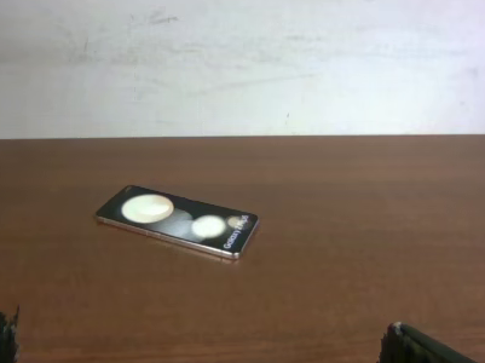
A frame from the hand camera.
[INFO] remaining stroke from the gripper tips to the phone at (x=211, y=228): 11 in
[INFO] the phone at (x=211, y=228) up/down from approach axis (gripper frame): down: 5 in
